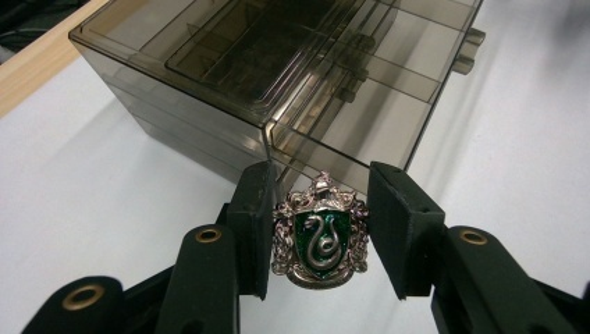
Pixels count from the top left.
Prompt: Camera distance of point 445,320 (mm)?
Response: about 64 millimeters

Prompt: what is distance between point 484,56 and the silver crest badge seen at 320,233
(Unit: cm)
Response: about 30.5 centimeters

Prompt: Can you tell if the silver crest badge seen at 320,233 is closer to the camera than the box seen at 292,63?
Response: yes

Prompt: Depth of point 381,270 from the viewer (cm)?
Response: about 20.8 centimeters

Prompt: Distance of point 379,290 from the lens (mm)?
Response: about 203 millimeters

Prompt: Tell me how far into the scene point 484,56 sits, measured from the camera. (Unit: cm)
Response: about 29.5 centimeters

